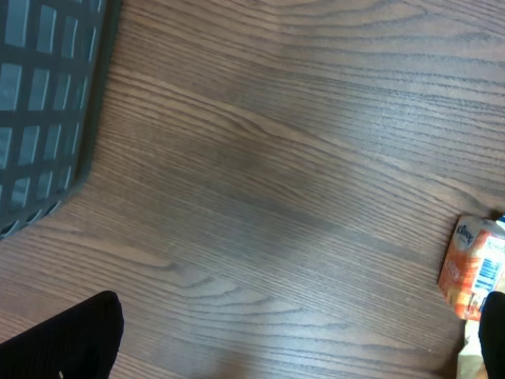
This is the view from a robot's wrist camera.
How wide is the packet at 481,245 where the fingers would close on it (centimeters)? Roughly is fine. Number only.
=> 4
Compute the depth of the packet at 481,245 in camera coordinates. Give it in centimeters. Roughly is fine. Number only.
=> 26
Figure out the length of the packet at 481,245. Give it in centimeters. Roughly is fine. Number only.
=> 8
